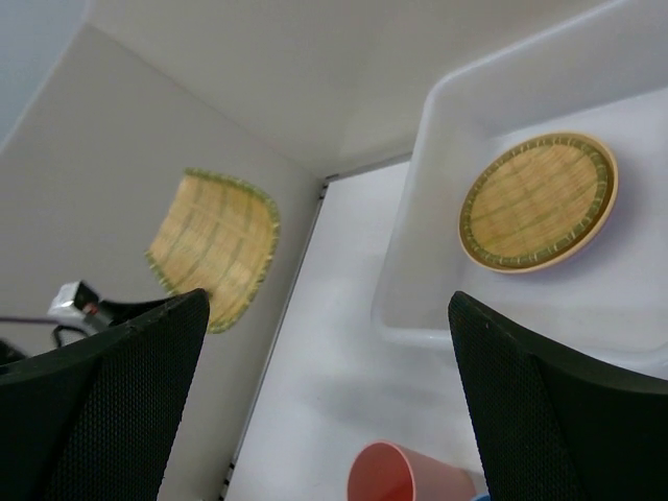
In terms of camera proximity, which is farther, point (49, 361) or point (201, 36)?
point (201, 36)

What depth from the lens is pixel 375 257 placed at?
2.396 ft

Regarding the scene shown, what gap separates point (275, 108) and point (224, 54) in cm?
13.7

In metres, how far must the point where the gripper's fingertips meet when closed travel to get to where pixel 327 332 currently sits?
0.60

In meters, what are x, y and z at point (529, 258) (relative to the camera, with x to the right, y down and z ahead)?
(0.212, 0.012, 0.463)

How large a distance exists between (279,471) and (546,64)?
72.0cm

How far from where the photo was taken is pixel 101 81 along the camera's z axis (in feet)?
2.36

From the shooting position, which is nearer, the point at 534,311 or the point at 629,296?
the point at 629,296

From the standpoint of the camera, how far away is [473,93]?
1.903 feet

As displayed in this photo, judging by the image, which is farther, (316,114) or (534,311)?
(316,114)

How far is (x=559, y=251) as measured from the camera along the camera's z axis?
1.444 ft

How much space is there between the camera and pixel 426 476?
380 mm

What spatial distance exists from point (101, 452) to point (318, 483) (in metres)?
0.60

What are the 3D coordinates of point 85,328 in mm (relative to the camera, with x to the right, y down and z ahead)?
(-291, 91, 457)

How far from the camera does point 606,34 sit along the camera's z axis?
1.462 feet

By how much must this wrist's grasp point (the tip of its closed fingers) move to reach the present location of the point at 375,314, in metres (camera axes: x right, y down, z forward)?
(0.044, 0.061, 0.339)

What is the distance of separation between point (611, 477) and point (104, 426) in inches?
3.74

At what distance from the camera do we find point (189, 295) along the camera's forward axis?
13.6cm

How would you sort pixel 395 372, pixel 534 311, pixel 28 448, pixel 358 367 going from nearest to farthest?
pixel 28 448, pixel 534 311, pixel 395 372, pixel 358 367

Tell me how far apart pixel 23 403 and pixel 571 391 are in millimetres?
90

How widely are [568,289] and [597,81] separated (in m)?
0.26

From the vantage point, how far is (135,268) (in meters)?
0.74

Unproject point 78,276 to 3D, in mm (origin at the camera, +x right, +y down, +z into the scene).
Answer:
(-444, 48, 680)

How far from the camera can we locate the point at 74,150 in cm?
68.7

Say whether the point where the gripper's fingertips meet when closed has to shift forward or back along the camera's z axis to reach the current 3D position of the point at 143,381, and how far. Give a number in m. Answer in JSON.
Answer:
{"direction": "back", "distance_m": 0.047}

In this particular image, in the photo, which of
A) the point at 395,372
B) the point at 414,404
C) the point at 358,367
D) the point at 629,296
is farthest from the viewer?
the point at 358,367

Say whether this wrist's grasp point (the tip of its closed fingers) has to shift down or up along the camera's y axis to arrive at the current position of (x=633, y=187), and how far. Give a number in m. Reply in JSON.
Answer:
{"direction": "up", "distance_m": 0.086}
